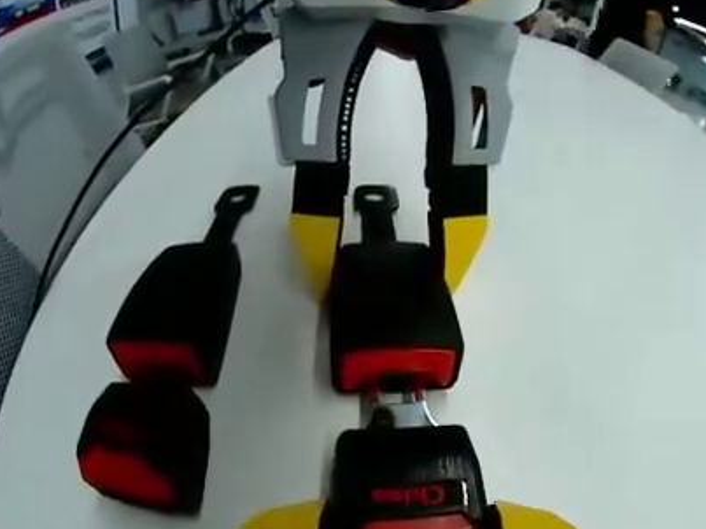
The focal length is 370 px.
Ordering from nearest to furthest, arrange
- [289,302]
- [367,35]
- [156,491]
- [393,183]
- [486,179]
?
[156,491], [367,35], [486,179], [289,302], [393,183]

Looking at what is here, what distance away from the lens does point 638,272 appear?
0.696 feet

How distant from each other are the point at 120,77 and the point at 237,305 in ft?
7.778

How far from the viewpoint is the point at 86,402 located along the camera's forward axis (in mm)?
147

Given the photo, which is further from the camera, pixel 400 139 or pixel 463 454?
pixel 400 139

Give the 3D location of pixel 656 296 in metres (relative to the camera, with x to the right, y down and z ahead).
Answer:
(0.210, 0.014, 0.195)

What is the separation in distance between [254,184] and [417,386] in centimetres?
19.9

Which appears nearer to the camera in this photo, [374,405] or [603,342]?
[374,405]

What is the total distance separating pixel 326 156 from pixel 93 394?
0.536 ft

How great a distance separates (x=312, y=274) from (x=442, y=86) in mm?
104

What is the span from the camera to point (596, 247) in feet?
0.749

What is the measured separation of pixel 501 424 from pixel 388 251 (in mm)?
97

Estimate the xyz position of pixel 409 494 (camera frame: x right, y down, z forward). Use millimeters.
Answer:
(16, 69, 96)

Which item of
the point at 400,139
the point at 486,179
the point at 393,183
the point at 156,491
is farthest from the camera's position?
the point at 400,139

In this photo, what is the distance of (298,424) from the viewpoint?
0.469ft

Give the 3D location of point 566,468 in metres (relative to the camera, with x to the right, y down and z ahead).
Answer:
(0.091, 0.086, 0.123)

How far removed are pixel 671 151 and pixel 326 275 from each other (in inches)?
24.62

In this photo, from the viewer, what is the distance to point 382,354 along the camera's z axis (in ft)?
0.447

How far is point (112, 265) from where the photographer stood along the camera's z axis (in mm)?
217

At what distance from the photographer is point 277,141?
14.6 centimetres

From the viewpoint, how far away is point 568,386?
0.498ft

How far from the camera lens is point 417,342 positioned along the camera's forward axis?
0.447 feet

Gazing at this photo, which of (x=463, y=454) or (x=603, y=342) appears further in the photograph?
(x=603, y=342)
